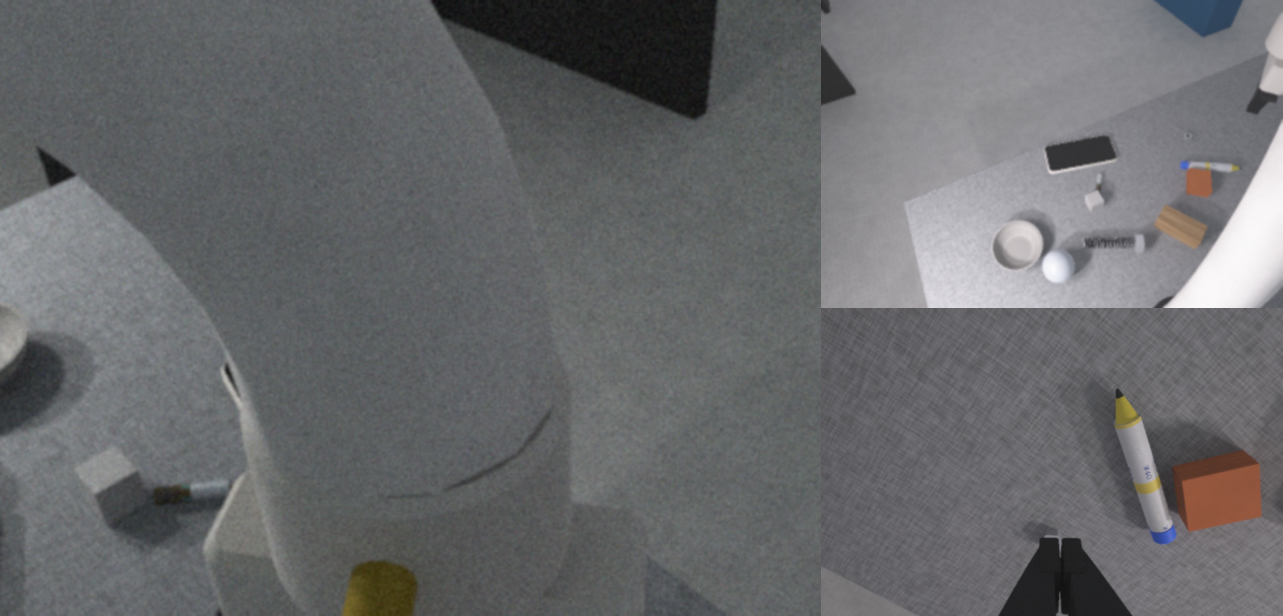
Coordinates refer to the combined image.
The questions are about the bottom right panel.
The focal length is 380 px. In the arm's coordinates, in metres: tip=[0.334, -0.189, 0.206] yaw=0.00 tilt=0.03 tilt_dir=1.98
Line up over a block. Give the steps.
Block: pixel (1218, 490)
Going straight down, the gripper lands at: (1052, 438)
Offset right in the picture: about 0.111 m
Offset up in the picture: about -0.024 m
Picture right, in the arm's axes = (cos(yaw), sin(yaw)) = (cos(0.00), sin(0.00)) = (1.000, 0.000)
Picture up, in the arm's axes = (-sin(yaw), cos(yaw)) = (0.000, 1.000)
Move = offset right * picture right + offset up * picture up = 0.111 * (1.000, 0.000) + (-0.024) * (0.000, 1.000) = (0.111, -0.024) m
New position = tip + move = (0.334, -0.189) + (0.111, -0.024) = (0.445, -0.213) m
Distance to move = sqrt(0.111^2 + (-0.024)^2) = 0.114 m
Already lined up (within 0.02 m)? 0.114 >= 0.02, so no
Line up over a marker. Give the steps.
Marker: pixel (1144, 470)
Going straight down, the gripper lands at: (1052, 438)
Offset right in the picture: about 0.061 m
Offset up in the picture: about -0.014 m
Picture right, in the arm's axes = (cos(yaw), sin(yaw)) = (cos(0.00), sin(0.00)) = (1.000, 0.000)
Picture up, in the arm's axes = (-sin(yaw), cos(yaw)) = (0.000, 1.000)
Move = offset right * picture right + offset up * picture up = 0.061 * (1.000, 0.000) + (-0.014) * (0.000, 1.000) = (0.061, -0.014) m
New position = tip + move = (0.334, -0.189) + (0.061, -0.014) = (0.395, -0.203) m
Distance to move = sqrt(0.061^2 + (-0.014)^2) = 0.063 m
Already lined up (within 0.02 m)? 0.063 >= 0.02, so no
